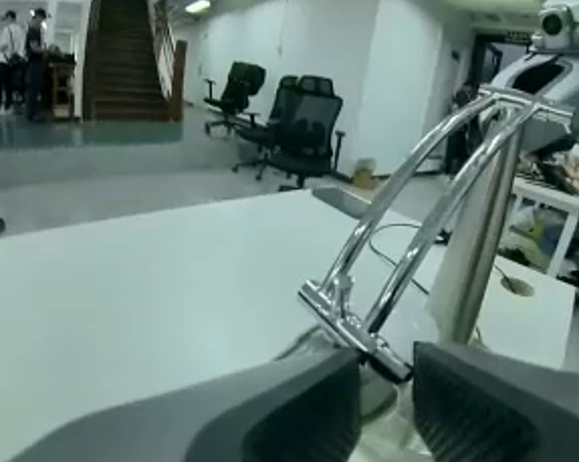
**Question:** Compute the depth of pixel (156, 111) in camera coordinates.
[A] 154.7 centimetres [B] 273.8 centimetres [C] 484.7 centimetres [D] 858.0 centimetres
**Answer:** [C]

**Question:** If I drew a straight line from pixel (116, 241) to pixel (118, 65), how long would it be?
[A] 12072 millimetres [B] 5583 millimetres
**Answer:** [B]

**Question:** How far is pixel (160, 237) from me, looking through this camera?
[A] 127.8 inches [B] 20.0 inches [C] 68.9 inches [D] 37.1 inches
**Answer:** [B]

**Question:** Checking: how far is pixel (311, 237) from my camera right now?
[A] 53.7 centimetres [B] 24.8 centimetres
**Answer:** [A]

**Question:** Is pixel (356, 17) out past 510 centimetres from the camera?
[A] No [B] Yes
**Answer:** [A]

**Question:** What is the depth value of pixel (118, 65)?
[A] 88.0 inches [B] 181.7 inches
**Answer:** [B]

